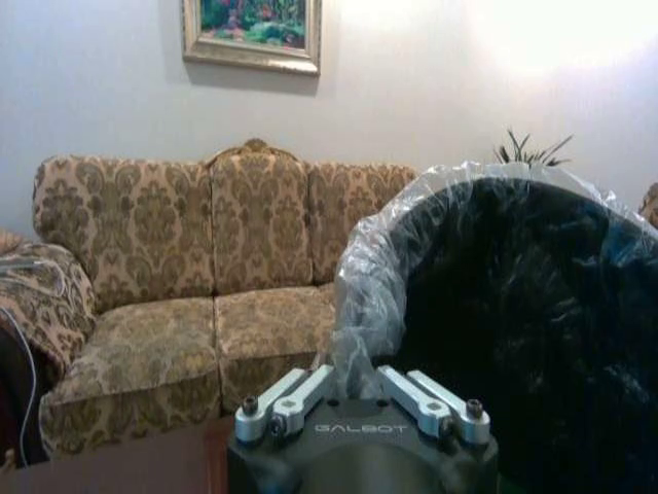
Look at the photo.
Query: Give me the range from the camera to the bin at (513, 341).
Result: 27.2 centimeters
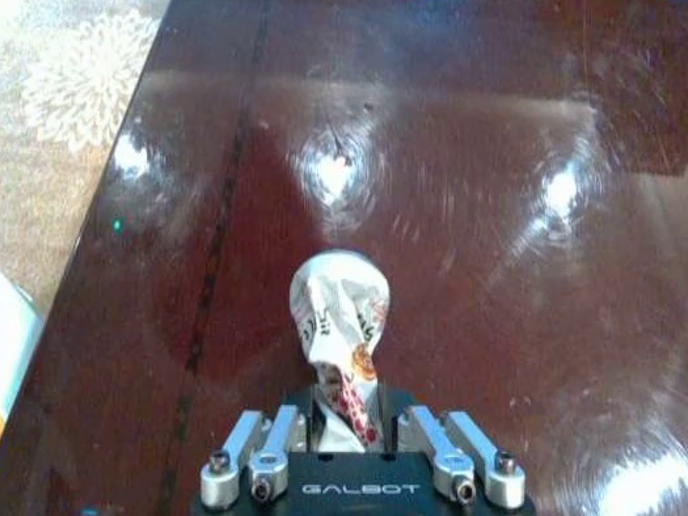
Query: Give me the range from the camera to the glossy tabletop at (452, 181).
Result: 31.6 centimeters
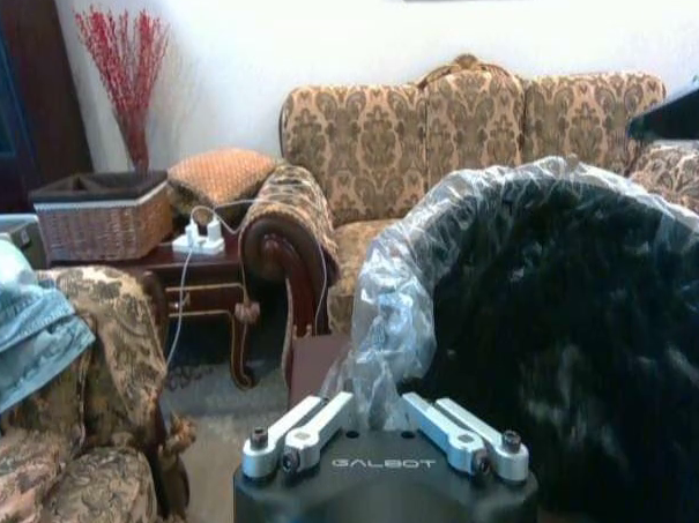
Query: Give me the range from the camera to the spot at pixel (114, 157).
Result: 220.3 centimeters
